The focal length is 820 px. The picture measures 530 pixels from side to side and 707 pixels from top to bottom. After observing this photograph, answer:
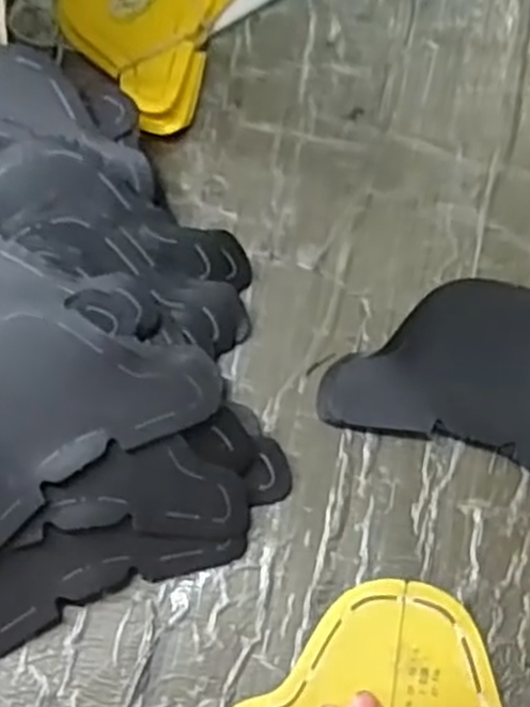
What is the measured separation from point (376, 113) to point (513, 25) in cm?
8.9

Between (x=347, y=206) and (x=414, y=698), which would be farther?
(x=347, y=206)

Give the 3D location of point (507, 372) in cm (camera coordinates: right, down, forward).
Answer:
(11.2, 1.0, 38.2)

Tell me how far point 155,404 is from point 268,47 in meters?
0.23

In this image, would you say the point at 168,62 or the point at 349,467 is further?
the point at 168,62

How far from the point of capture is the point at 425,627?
336mm

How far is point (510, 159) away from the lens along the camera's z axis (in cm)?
44.6

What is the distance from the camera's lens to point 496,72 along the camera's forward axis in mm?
468

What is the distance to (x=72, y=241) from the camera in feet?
1.34

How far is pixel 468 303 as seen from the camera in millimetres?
400

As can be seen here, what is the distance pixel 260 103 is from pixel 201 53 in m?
0.04

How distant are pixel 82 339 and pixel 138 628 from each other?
0.13m

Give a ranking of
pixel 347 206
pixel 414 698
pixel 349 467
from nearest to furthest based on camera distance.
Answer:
pixel 414 698 → pixel 349 467 → pixel 347 206

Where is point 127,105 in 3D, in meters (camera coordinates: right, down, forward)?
(-0.067, -0.118, 0.449)

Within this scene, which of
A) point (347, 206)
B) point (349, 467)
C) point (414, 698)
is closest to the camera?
point (414, 698)

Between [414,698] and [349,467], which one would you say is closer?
[414,698]

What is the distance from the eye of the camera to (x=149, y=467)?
0.36 metres

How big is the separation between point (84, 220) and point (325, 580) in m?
0.20

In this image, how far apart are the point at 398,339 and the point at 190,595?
15.4 cm

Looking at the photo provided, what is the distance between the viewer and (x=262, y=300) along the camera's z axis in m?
0.42

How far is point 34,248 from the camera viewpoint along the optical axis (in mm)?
403

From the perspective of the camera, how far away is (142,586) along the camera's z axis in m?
0.36

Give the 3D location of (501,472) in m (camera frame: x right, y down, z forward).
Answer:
(0.108, 0.055, 0.369)
